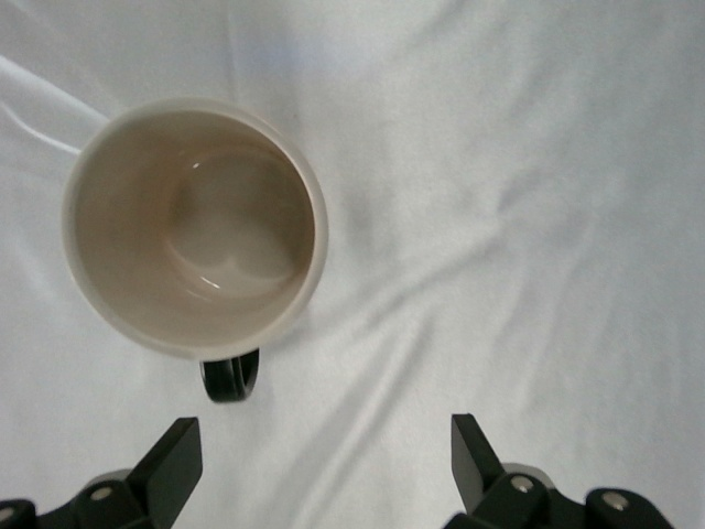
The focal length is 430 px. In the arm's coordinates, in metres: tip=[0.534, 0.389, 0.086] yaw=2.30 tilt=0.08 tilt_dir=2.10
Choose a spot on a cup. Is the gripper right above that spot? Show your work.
Cup: pixel (196, 223)
Going straight down, the gripper lands at: (323, 351)
Error right in the image: about -0.064 m
Error up in the image: about 0.075 m
Image right, in the arm's axes = (cos(yaw), sin(yaw)) = (cos(2.30), sin(2.30)) = (-0.666, 0.746)
Image up, in the arm's axes = (-sin(yaw), cos(yaw)) = (-0.746, -0.666)
Move = error right * image right + error up * image up = -0.064 * (-0.666, 0.746) + 0.075 * (-0.746, -0.666) = (-0.013, -0.098) m
Goal = tip + move = (0.534, 0.389) + (-0.013, -0.098) = (0.521, 0.291) m
Length of the move = sqrt((-0.013)^2 + (-0.098)^2) = 0.099 m
Lined up (within 0.02 m)? 0.099 >= 0.02, so no
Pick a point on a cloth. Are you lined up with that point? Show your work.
Cloth: pixel (505, 153)
Going straight down, the gripper lands at: (323, 351)
Error right in the image: about 0.105 m
Error up in the image: about 0.111 m
Image right, in the arm's axes = (cos(yaw), sin(yaw)) = (cos(2.30), sin(2.30)) = (-0.666, 0.746)
Image up, in the arm's axes = (-sin(yaw), cos(yaw)) = (-0.746, -0.666)
Move = error right * image right + error up * image up = 0.105 * (-0.666, 0.746) + 0.111 * (-0.746, -0.666) = (-0.153, 0.004) m
Goal = tip + move = (0.534, 0.389) + (-0.153, 0.004) = (0.381, 0.393) m
Length of the move = sqrt((-0.153)^2 + 0.004^2) = 0.153 m
Lined up (within 0.02 m)? 0.153 >= 0.02, so no
